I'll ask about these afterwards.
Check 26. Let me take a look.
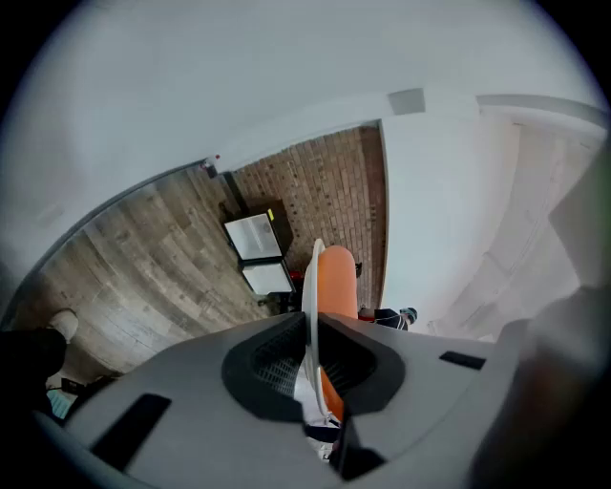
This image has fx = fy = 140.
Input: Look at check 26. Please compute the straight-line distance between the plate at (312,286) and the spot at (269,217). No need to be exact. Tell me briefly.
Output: 100 cm or so.
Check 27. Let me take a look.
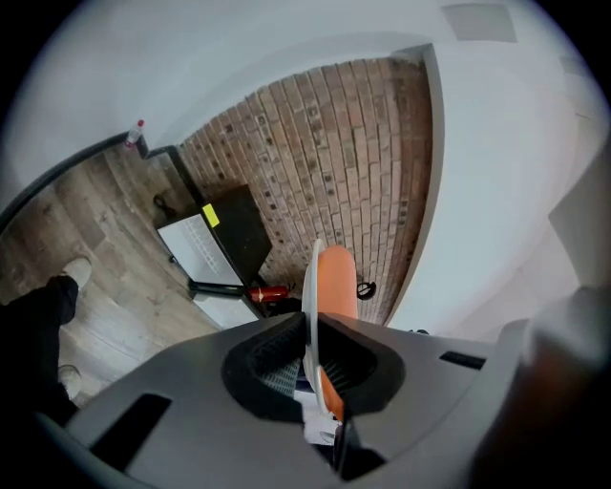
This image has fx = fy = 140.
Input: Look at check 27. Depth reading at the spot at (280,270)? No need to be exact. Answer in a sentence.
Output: It's about 127 cm away.
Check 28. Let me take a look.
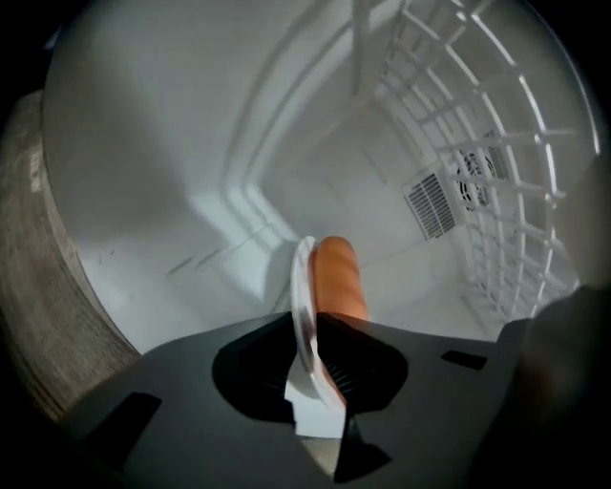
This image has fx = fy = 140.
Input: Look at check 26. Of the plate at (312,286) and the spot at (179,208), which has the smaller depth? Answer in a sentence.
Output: It looks like the plate at (312,286) is nearer.
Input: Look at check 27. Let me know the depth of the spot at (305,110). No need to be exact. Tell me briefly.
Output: About 49 cm.
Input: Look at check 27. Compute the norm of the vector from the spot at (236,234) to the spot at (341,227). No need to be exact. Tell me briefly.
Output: About 60 cm, straight-line.
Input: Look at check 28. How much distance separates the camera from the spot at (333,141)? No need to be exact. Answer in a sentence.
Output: Its depth is about 15 cm.
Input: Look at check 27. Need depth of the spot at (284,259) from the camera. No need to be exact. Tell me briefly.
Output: Looks like 116 cm.
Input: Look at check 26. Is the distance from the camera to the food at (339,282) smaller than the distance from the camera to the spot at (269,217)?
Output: Yes.
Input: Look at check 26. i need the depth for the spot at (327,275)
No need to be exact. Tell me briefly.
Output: 12 cm, roughly.
